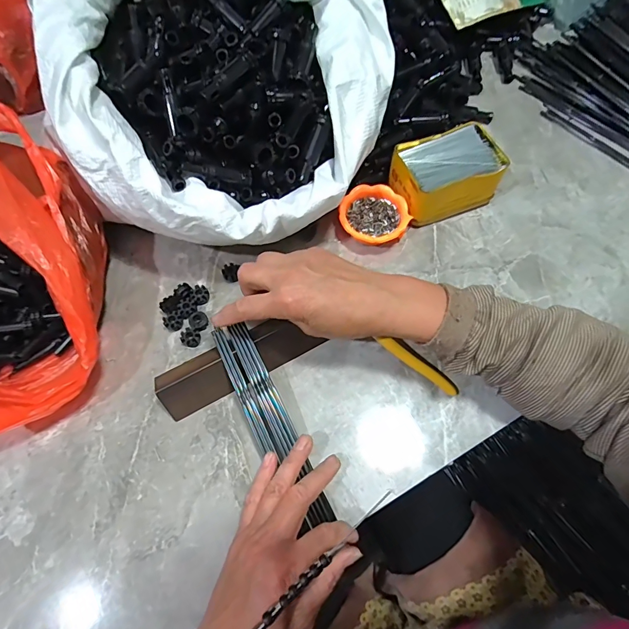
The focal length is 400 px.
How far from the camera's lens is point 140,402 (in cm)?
38.4

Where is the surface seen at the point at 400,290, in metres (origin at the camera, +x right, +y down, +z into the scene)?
(0.070, -0.020, 0.326)

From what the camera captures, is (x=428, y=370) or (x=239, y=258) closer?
(x=428, y=370)

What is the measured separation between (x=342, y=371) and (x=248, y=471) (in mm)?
127

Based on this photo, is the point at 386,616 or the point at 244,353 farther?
the point at 386,616

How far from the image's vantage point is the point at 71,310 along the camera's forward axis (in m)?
0.345

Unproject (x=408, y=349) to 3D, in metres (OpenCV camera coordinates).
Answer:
(0.089, 0.033, 0.377)

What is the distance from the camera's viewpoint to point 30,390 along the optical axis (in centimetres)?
37.6

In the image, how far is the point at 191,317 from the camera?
1.352 feet

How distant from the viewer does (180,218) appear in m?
0.351

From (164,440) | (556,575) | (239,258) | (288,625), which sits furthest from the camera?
(556,575)

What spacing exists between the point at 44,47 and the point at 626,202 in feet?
2.096

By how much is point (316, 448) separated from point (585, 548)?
947 mm

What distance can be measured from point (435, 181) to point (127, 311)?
0.368m

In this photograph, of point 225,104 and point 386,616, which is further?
point 386,616

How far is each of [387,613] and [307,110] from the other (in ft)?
1.979

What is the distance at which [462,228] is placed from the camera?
47.1 centimetres

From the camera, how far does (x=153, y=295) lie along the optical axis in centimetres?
43.4

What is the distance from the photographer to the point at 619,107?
1.733 ft

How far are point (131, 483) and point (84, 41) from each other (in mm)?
391

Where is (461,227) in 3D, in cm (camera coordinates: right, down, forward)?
(17.4, -10.3, 47.0)

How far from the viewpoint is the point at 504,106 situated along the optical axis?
1.825ft

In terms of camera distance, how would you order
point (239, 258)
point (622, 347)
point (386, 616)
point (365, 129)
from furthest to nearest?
point (386, 616) → point (239, 258) → point (365, 129) → point (622, 347)
